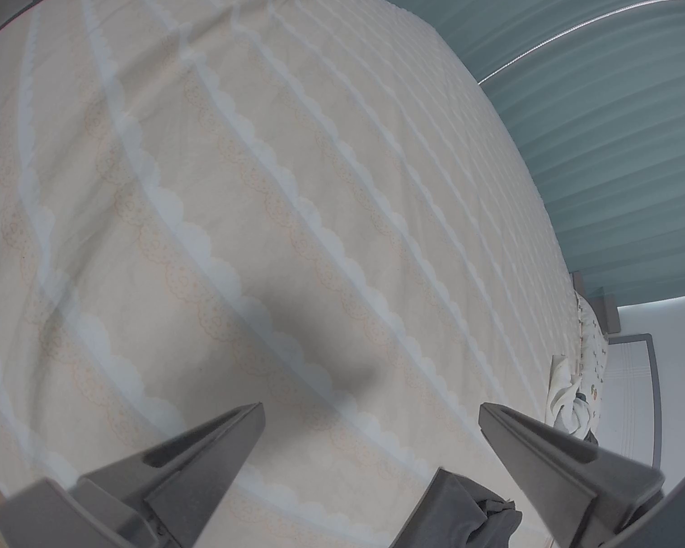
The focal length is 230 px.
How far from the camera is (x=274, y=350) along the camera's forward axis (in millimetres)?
137

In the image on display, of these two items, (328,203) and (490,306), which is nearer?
(328,203)

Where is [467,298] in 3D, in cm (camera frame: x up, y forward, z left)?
(-2.8, 26.0, -15.2)

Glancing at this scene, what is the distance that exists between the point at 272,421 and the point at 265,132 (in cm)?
20.4

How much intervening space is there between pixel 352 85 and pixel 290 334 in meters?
0.283

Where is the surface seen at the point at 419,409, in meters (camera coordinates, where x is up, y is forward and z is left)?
(-0.123, 0.183, -0.068)

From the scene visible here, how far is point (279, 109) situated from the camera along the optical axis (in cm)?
17.8

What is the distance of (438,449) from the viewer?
184 millimetres

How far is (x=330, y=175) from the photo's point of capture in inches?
7.48

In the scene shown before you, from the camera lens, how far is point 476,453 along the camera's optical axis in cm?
21.3

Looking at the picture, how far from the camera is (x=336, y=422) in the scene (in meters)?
0.144

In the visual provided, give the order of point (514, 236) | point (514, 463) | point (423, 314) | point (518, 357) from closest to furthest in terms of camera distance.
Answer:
point (514, 463) < point (423, 314) < point (518, 357) < point (514, 236)

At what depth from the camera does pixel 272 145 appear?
0.168m

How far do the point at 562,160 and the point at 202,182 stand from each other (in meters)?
1.556

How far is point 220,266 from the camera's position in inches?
5.20

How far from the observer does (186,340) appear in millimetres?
113

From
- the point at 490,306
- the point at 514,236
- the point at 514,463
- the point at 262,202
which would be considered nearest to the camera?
the point at 514,463

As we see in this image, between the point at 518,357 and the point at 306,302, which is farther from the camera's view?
the point at 518,357

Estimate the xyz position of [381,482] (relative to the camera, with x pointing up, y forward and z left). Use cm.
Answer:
(-16.9, 14.6, -2.8)

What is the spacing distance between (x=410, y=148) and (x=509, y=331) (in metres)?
0.313

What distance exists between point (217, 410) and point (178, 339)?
4.5 centimetres

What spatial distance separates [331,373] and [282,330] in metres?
0.045

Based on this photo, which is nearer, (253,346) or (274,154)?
(253,346)
